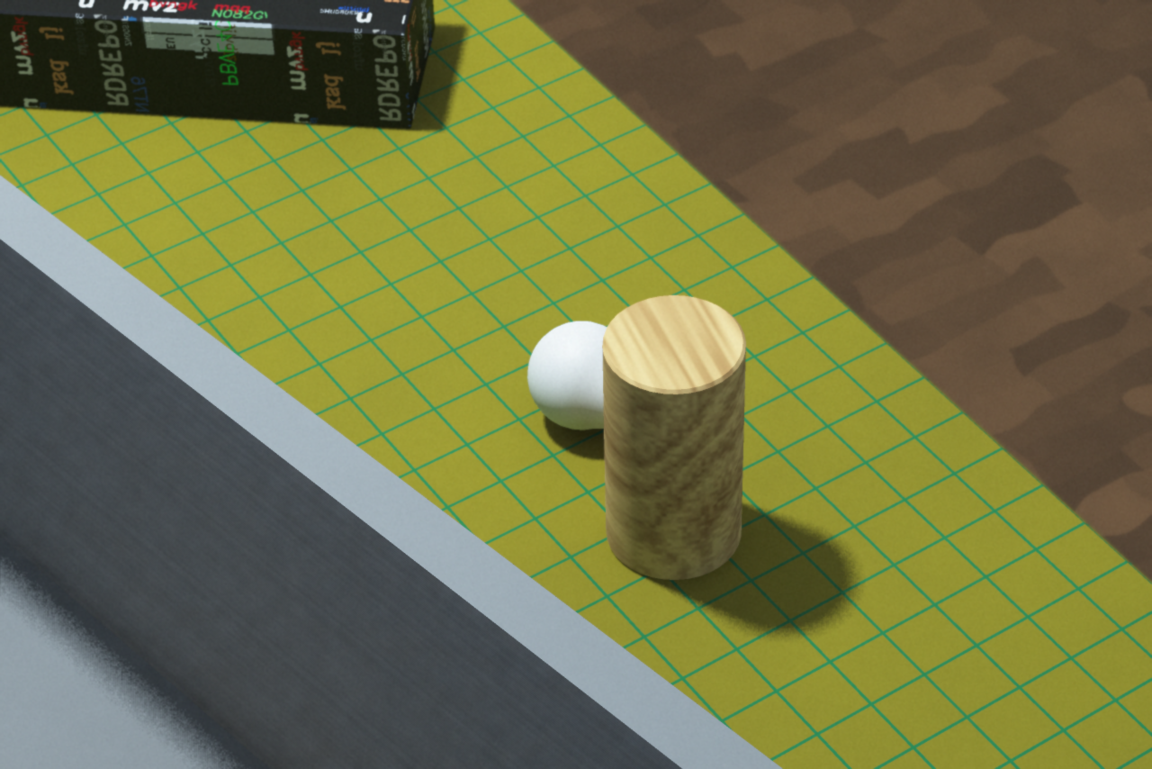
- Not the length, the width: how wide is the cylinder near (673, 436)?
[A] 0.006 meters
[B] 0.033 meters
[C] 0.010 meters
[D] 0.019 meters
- [B]
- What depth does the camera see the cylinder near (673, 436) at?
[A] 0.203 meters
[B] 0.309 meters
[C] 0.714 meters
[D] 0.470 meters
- [C]
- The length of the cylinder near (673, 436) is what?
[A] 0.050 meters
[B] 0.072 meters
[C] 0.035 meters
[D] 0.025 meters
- [B]
